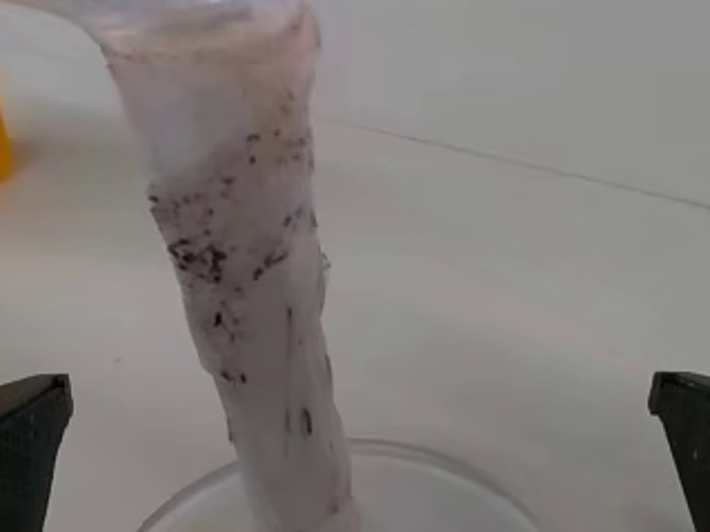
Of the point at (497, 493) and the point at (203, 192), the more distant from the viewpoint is the point at (497, 493).
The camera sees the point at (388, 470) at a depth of 13.8 cm.
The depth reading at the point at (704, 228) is 20.3 cm.
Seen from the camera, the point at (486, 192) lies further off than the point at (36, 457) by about 14.4 cm.
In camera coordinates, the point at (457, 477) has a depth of 13.6 cm.
